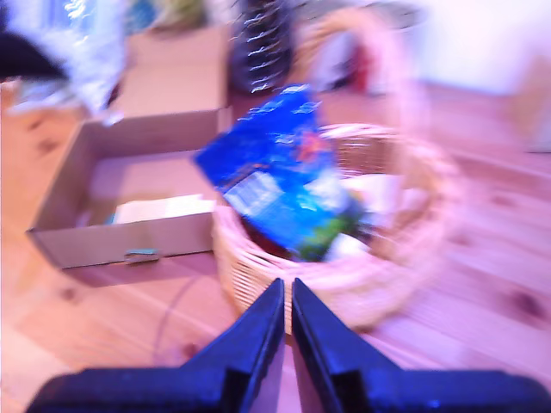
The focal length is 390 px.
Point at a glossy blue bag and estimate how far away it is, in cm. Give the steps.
Location: (275, 181)
Edges: (245, 218), (330, 149)
Size in pixels = sqrt((330 - 245)**2 + (218 - 149)**2) = 109 px
Actual size ~ 9.4 cm
Distance = focal length * actual size / size in pixels = 390 * 9.4 / 109 = 33.6 cm
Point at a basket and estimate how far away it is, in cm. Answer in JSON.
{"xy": [405, 257], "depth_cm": 29.6}
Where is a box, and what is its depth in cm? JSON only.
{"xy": [78, 172], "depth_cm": 50.9}
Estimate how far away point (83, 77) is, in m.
0.256
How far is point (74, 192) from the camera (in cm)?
49.4
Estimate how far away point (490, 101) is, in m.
0.643
